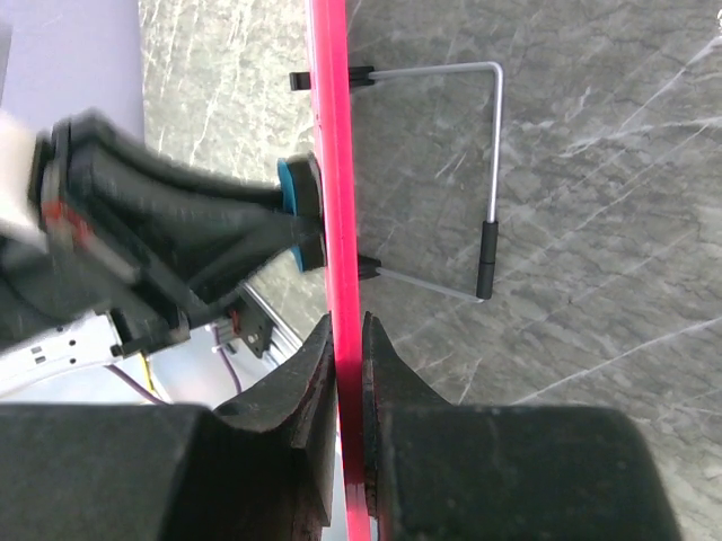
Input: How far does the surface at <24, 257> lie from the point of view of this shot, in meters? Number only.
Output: 0.189
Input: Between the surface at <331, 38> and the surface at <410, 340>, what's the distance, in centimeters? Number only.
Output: 31.2
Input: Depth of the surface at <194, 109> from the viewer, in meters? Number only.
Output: 0.520
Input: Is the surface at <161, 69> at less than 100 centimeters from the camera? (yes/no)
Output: Yes.
